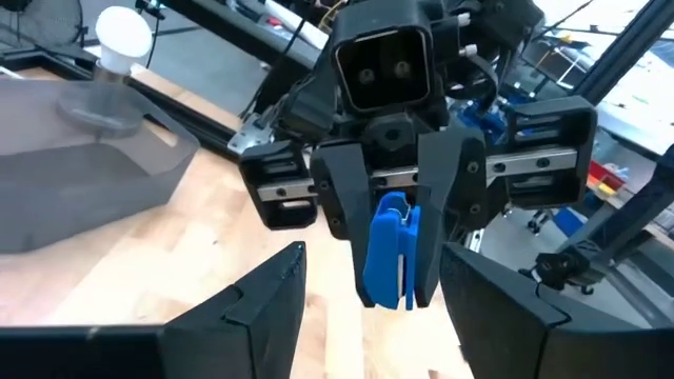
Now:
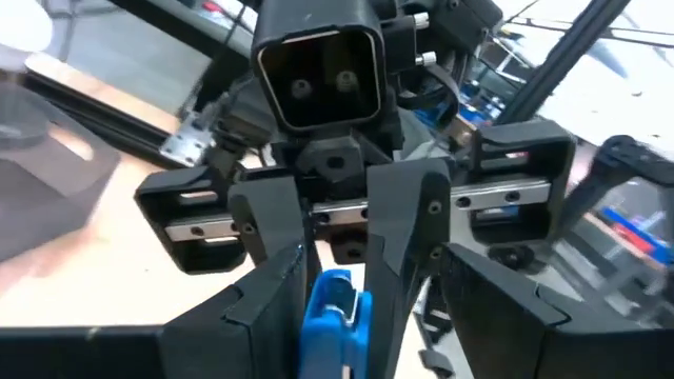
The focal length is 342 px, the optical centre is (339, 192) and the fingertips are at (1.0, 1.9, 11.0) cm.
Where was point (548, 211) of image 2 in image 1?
[577, 177]
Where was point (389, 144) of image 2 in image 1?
[436, 122]
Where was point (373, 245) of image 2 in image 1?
[421, 193]
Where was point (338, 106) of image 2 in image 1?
[395, 90]
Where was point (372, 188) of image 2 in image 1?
[421, 152]
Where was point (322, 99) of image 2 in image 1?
[382, 85]
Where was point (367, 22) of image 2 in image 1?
[419, 22]
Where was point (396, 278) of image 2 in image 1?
[440, 215]
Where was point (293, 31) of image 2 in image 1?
[363, 31]
